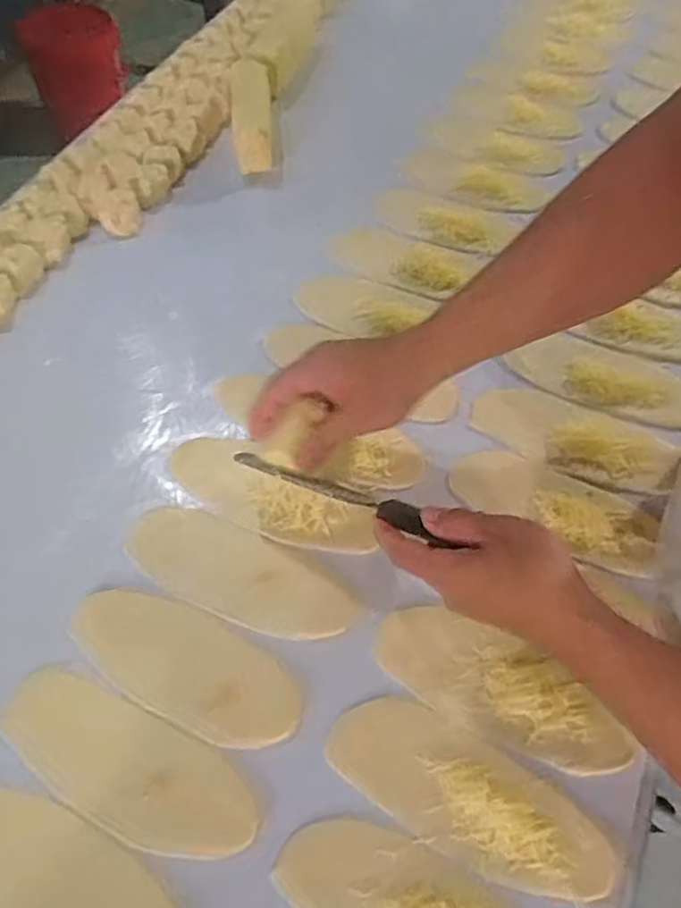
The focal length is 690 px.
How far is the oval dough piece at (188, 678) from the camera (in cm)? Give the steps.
Edges: (79, 606), (297, 730)
True size ≈ 18.3 cm
Size in the image = √((297 − 79)² + (730 − 606)²) = 251 px
Depth = focal length × true size ÷ size in the image = 690 × 18.3 ÷ 251 = 50.3 cm
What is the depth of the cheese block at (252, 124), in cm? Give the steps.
Edges: (248, 58), (255, 174)
True size ≈ 14.3 cm
Size in the image = √((255 − 248)² + (174 − 58)²) = 116 px
Depth = focal length × true size ÷ size in the image = 690 × 14.3 ÷ 116 = 85.1 cm
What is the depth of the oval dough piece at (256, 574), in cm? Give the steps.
Edges: (134, 525), (349, 626)
True size ≈ 18.8 cm
Size in the image = √((349 − 134)² + (626 − 525)²) = 238 px
Depth = focal length × true size ÷ size in the image = 690 × 18.8 ÷ 238 = 54.5 cm
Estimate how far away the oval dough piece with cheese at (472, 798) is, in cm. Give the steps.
Edges: (335, 721), (613, 888)
True size ≈ 21.2 cm
Size in the image = √((613 − 335)² + (888 − 721)²) = 324 px
Depth = focal length × true size ÷ size in the image = 690 × 21.2 ÷ 324 = 45.1 cm
